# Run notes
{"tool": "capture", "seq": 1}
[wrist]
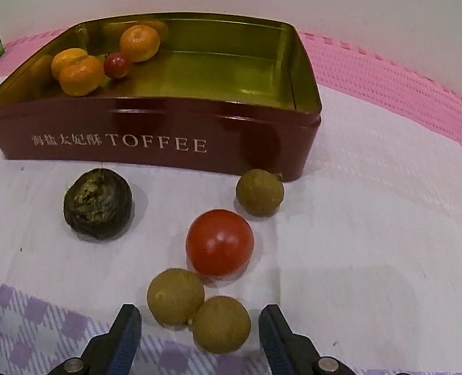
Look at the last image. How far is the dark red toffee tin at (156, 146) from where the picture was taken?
16 centimetres

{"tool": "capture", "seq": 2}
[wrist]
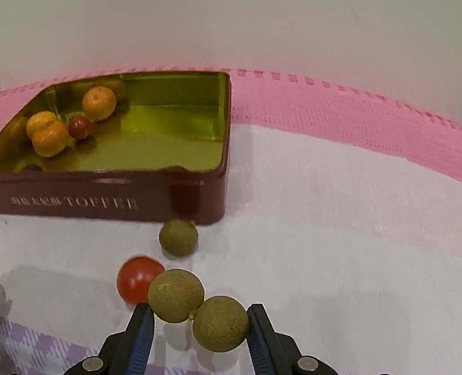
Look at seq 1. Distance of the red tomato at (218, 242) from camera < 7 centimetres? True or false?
false

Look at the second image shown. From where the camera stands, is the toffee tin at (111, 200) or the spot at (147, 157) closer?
the toffee tin at (111, 200)

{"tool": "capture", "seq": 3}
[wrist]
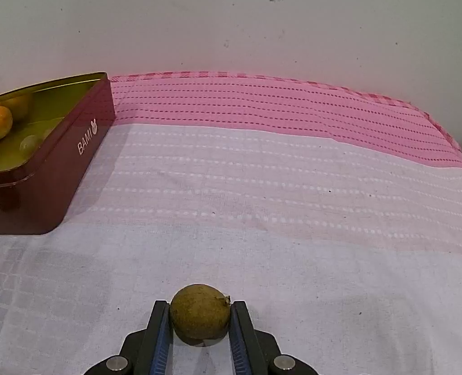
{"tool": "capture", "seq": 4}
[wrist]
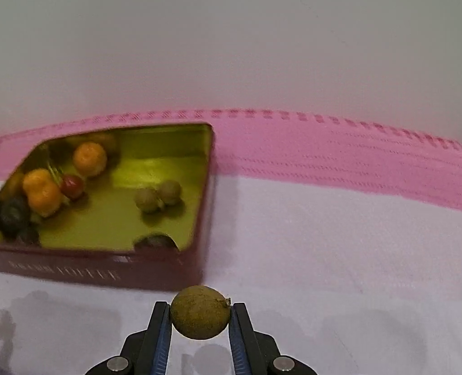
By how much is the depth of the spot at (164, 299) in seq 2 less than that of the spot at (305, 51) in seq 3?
26 centimetres

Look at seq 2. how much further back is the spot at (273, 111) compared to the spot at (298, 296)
16 centimetres

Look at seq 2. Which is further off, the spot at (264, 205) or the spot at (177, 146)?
the spot at (177, 146)

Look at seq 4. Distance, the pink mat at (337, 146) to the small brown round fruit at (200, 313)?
31 centimetres

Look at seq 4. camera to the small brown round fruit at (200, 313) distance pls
10 centimetres

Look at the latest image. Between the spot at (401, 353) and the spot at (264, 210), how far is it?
18 centimetres

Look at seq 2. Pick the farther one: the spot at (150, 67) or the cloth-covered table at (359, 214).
the spot at (150, 67)

